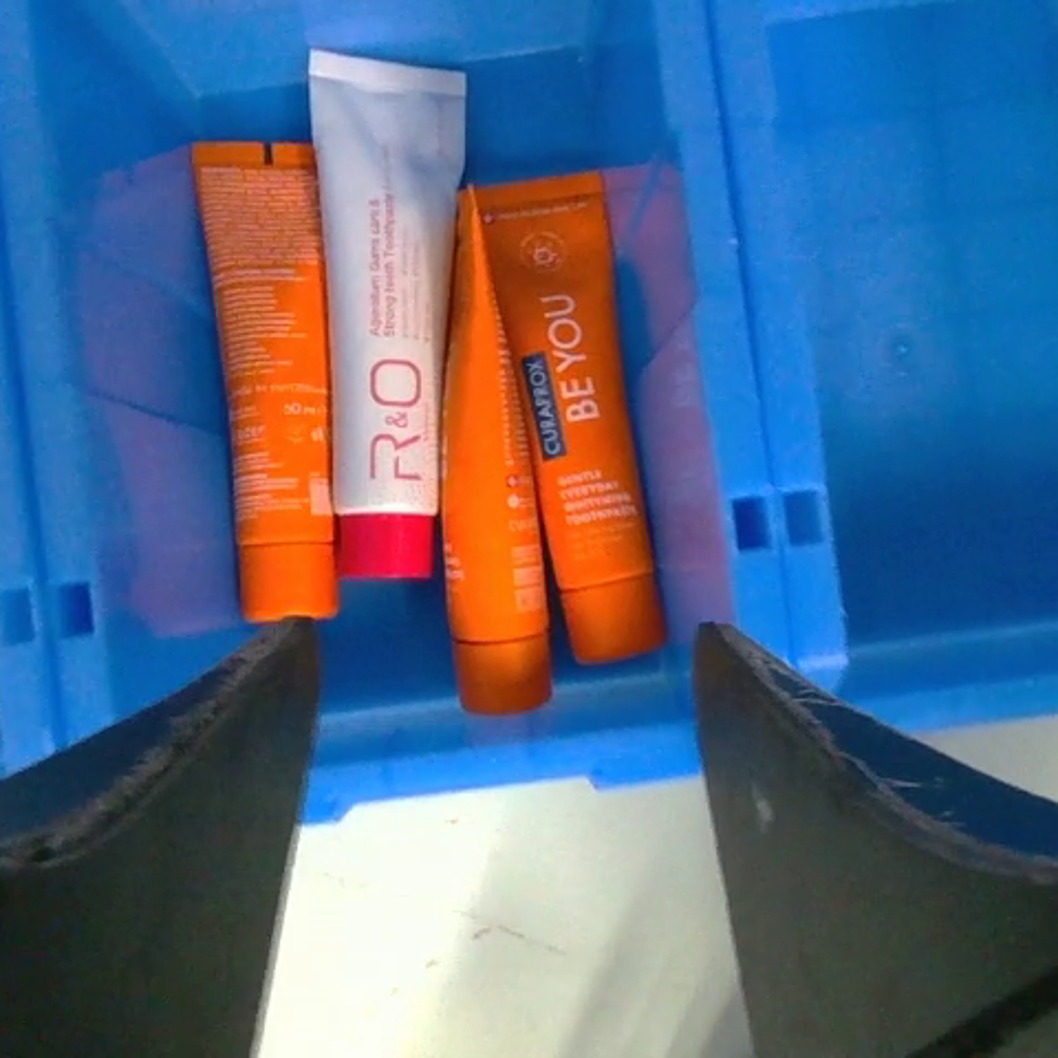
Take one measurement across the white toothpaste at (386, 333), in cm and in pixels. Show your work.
Physical size ≈ 15.9 cm
Edge pixels: (386, 62), (386, 578)
Size in pixels = 578 − 62 = 516 px
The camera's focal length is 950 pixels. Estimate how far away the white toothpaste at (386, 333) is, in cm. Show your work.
Depth = focal length × physical size / size in pixels = 950 × 15.9 / 516 = 29.3 cm
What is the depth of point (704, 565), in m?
0.22
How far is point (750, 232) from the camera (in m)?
0.20
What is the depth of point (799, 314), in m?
0.19
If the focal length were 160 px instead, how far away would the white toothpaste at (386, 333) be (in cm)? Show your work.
Depth = focal length × physical size / size in pixels = 160 × 15.9 / 516 = 4.9 cm
